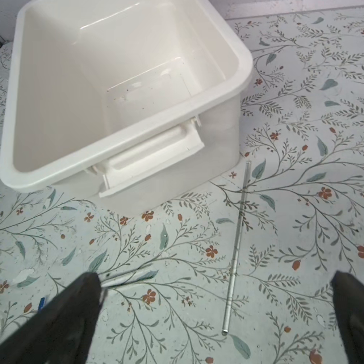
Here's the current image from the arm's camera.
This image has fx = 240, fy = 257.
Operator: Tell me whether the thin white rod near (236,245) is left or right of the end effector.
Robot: My answer: right.
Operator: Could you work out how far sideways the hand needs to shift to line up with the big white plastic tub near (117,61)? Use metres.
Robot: That's 0.181 metres left.
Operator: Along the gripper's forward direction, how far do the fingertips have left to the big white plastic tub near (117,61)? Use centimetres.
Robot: Looks like 41.1 centimetres.
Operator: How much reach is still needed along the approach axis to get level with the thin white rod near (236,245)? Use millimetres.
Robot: About 158 millimetres.
